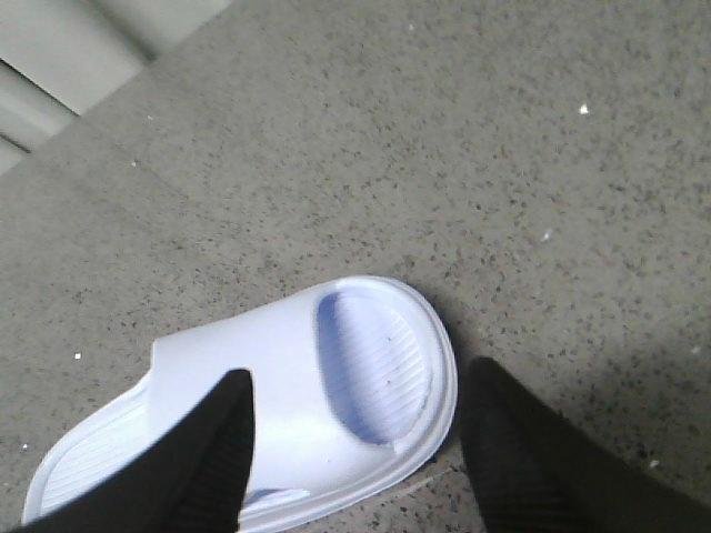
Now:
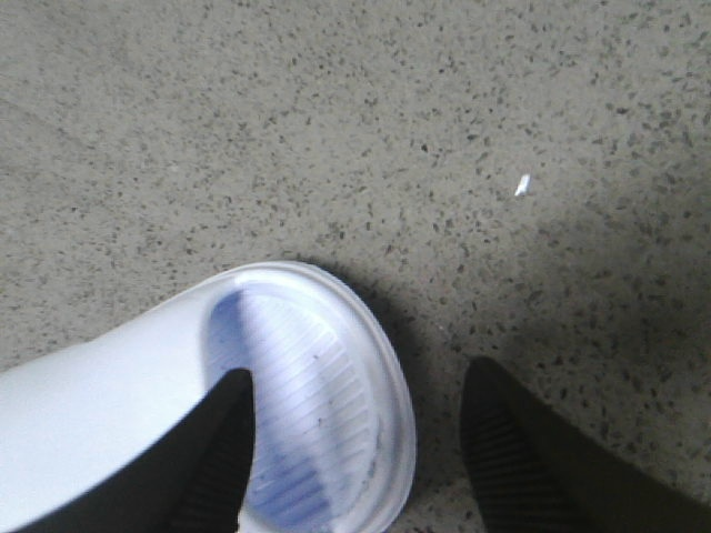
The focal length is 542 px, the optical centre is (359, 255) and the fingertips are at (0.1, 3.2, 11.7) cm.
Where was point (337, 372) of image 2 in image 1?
[403, 348]
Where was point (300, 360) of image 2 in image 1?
[378, 341]
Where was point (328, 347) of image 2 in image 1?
[399, 330]
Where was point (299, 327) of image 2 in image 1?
[379, 318]
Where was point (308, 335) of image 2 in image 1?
[385, 324]
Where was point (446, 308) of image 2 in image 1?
[485, 315]
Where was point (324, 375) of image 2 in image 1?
[394, 351]
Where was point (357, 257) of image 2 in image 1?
[422, 279]
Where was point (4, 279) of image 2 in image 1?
[149, 288]
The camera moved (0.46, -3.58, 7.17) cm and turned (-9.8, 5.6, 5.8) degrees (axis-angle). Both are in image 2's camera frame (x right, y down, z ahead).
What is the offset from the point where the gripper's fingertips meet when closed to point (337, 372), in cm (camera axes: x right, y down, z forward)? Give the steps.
In image 1: (403, 348)
Lens distortion: small
Without the rotation = (403, 348) rotated by (9.8, -5.6, -5.8) degrees = (354, 252)
Disparity in y = 252 - 372 = -120 px
Pixels from centre = 252 - 255 = -3 px
Depth = (focal length · move down - pixels from centre · move ahead) / disparity = (542 · (-3.58) - (-3) · 7.17) / (-120) = (-1940.36 - (-21.51)) / (-120) = -1918.85 / (-120) = 16.0 cm
Right of the camera = (x - centre x) · depth / focal length = (337 - 359) · 16.0 / 542 = -0.6 cm
Down from the camera = (y - centre y) · depth / focal length = (372 - 255) · 16.0 / 542 = 3.5 cm
Offset = (right, down, depth) - fingertips = (-0.6, 3.5, 16.0) - (0.1, 3.2, 11.7) = (-0.7, 0.3, 4.3) cm
Between the fingers? no
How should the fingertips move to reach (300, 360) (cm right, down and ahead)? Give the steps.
In image 1: (378, 341)
Lens distortion: small
Without the rotation = (378, 341) rotated by (9.8, -5.6, -5.8) degrees = (329, 248)
Disparity in y = 248 - 360 = -112 px
Pixels from centre = 248 - 255 = -7 px
Depth = (focal length · move down - pixels from centre · move ahead) / disparity = (542 · (-3.58) - (-7) · 7.17) / (-112) = (-1940.36 - (-50.19)) / (-112) = -1890.17 / (-112) = 16.9 cm
Right of the camera = (x - centre x) · depth / focal length = (300 - 359) · 16.9 / 542 = -1.8 cm
Down from the camera = (y - centre y) · depth / focal length = (360 - 255) · 16.9 / 542 = 3.3 cm
Offset = (right, down, depth) - fingertips = (-1.8, 3.3, 16.9) - (0.1, 3.2, 11.7) = (-1.9, 0.1, 5.2) cm
Between the fingers? no
